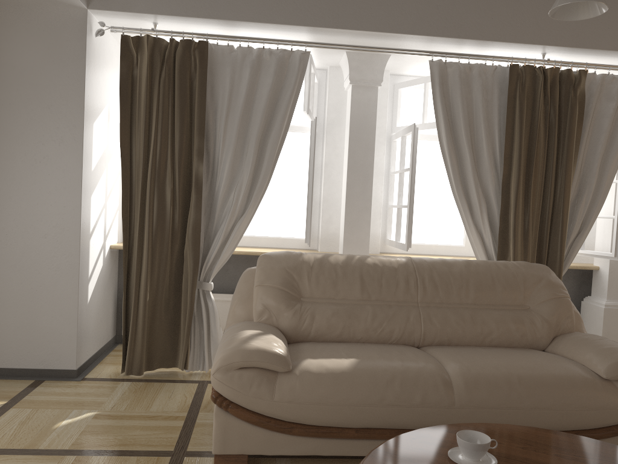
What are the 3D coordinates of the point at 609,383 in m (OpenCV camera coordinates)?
(1.37, 0.69, 2.44)

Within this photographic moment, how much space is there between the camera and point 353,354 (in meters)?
2.52

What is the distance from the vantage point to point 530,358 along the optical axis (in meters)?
2.60

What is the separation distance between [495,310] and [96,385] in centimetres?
241

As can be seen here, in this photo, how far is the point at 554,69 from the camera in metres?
3.66

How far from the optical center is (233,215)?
359 cm

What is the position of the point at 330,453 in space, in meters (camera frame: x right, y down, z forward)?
(0.09, 0.97, 2.34)

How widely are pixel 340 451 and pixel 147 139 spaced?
2.26m

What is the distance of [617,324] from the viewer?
418cm

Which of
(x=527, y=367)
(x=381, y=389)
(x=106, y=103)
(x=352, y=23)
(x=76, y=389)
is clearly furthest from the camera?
(x=106, y=103)

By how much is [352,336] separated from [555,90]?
227 cm

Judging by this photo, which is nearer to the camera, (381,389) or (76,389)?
(381,389)

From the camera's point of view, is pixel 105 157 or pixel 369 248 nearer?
pixel 105 157

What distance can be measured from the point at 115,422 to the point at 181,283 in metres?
1.08

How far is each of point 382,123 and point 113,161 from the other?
6.95 feet

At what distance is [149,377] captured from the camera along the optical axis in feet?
11.5

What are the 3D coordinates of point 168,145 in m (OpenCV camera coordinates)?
(-0.92, -0.56, 3.48)

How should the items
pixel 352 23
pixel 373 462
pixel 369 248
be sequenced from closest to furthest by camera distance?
pixel 373 462, pixel 352 23, pixel 369 248

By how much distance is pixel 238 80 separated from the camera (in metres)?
3.55

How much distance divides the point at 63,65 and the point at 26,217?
3.16 feet

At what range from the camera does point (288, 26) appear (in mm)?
3405

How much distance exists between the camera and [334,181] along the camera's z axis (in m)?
4.36

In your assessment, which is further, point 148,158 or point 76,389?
point 148,158
